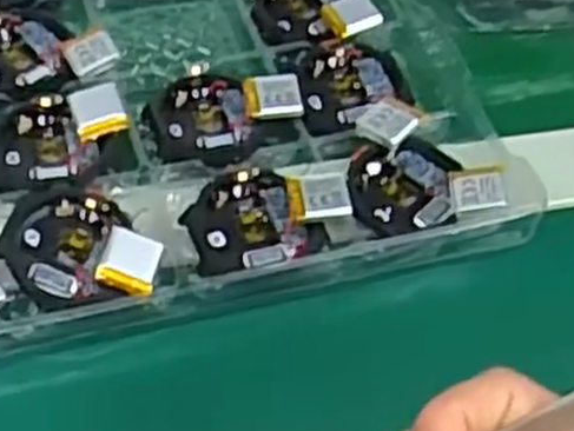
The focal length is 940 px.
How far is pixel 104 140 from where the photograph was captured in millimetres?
384

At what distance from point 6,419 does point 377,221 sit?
16.3cm

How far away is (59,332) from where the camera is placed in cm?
33.7

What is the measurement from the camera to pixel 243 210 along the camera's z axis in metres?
0.375

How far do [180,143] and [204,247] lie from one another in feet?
0.197

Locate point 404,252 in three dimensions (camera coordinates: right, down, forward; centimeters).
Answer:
(4.7, 1.5, 38.1)

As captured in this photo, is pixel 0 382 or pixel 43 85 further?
pixel 43 85

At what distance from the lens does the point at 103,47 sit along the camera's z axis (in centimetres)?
40.6

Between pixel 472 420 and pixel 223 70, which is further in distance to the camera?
pixel 223 70

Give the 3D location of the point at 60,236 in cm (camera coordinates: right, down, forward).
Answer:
(-8.6, 0.8, 35.3)

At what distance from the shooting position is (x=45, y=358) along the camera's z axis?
1.113 ft

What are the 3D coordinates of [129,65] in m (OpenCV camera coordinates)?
(-0.073, -0.069, 0.430)

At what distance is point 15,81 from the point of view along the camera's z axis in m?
0.408

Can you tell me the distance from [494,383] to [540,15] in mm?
283

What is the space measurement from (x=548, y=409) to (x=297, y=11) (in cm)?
27.2

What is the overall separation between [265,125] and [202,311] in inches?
3.57

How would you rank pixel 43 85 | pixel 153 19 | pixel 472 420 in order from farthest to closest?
pixel 153 19
pixel 43 85
pixel 472 420

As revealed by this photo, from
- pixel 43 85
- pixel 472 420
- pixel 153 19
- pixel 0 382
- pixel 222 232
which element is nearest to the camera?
pixel 472 420

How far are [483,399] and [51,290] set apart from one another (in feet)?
0.549

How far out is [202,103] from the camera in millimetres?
411

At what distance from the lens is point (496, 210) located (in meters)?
0.376

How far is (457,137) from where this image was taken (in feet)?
1.368
